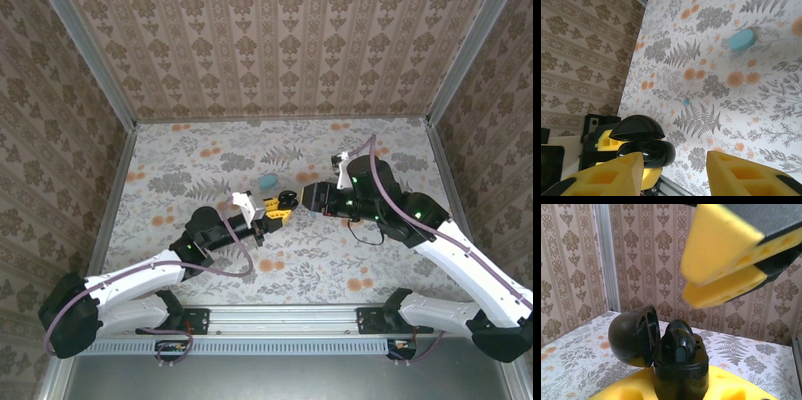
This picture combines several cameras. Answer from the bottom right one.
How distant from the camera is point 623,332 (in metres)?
0.070

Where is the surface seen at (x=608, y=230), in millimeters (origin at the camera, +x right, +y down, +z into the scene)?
(-249, -285, 791)

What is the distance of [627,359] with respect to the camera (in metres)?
0.074

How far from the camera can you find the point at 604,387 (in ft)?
1.485

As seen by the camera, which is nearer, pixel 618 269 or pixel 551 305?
pixel 551 305

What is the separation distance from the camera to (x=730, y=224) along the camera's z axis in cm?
8.1

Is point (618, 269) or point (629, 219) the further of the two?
point (618, 269)

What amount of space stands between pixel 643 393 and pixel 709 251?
0.212 ft

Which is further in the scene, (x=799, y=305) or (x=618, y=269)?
(x=618, y=269)

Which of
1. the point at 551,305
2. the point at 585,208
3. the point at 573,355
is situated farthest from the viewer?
the point at 585,208

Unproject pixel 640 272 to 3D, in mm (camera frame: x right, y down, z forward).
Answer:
(-126, -119, 808)

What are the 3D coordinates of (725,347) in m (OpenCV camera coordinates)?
(0.164, 0.139, 0.592)

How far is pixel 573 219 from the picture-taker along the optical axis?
26.99 inches

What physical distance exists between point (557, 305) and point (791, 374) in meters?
0.738

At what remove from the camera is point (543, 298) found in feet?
2.066

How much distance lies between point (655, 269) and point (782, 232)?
2.329ft

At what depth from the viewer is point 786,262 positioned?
0.145m

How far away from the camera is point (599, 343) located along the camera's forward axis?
24.51 inches

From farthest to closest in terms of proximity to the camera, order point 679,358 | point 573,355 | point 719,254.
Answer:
point 573,355 > point 719,254 > point 679,358

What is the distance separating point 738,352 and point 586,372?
41.9cm

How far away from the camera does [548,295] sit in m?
0.646

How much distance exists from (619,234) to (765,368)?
693mm
